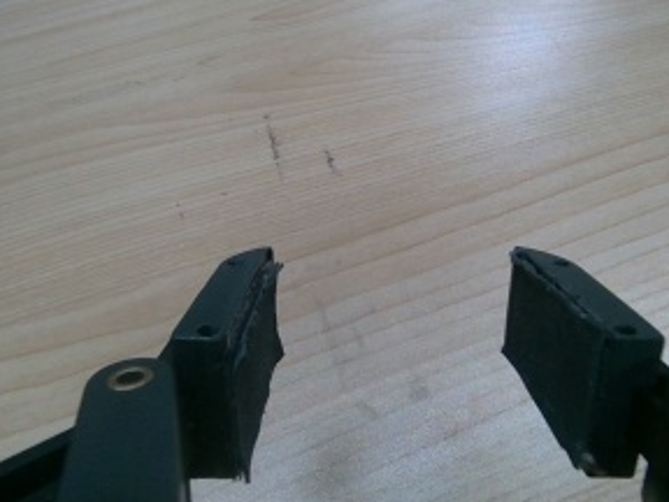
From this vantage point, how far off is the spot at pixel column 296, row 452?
Maybe 14.5 centimetres.
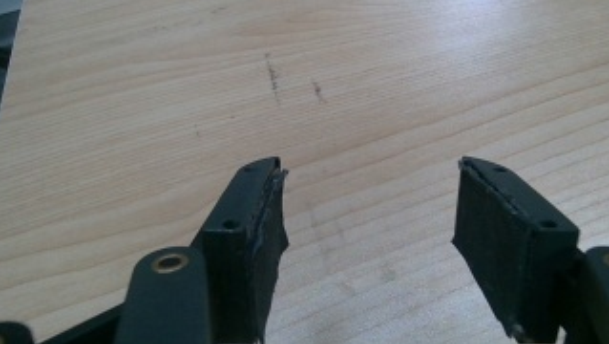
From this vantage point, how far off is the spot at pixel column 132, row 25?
Maybe 26.6 centimetres.
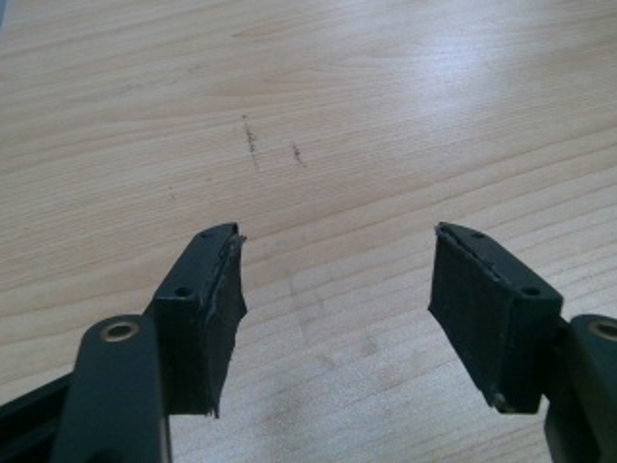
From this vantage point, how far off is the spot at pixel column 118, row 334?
Maybe 6.7 centimetres.
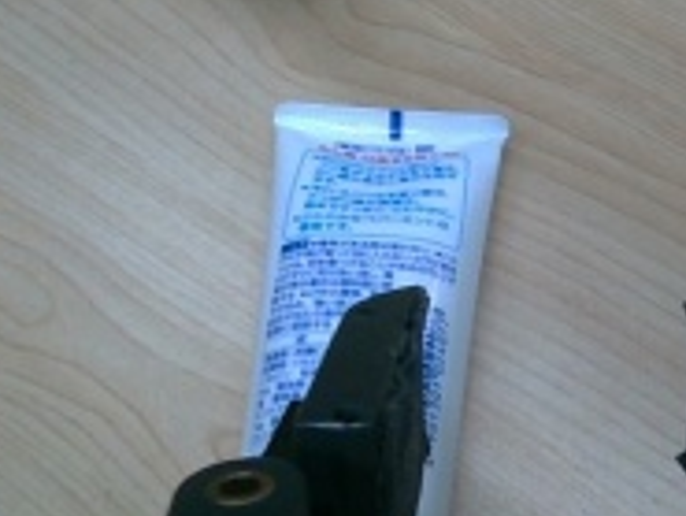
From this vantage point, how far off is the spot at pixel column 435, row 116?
Maybe 21.1 centimetres.
